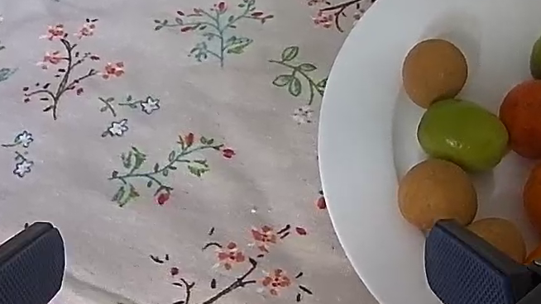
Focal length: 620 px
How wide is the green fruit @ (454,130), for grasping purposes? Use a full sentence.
To fit around the green fruit @ (454,130), the fingers should spread 2.4 cm.
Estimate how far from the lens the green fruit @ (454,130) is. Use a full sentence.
Seen from the camera, the green fruit @ (454,130) lies at a depth of 22.6 cm.
